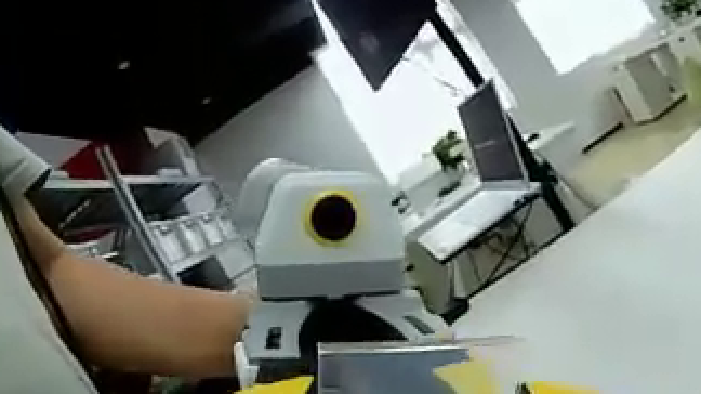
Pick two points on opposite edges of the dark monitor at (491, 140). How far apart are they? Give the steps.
Actual size ≈ 22.3 cm
Edge pixels: (477, 91), (504, 180)
Size in the image = √((504 − 477)² + (180 − 91)²) = 93 px
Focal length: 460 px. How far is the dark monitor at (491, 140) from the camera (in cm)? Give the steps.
Depth = focal length × actual size / size in the image = 460 × 22.3 / 93 = 110.3 cm
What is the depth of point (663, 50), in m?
3.918
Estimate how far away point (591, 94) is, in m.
4.634
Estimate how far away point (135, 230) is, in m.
2.050
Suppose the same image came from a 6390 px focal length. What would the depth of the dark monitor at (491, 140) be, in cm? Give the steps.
Depth = focal length × actual size / size in the image = 6390 × 22.3 / 93 = 1532.2 cm
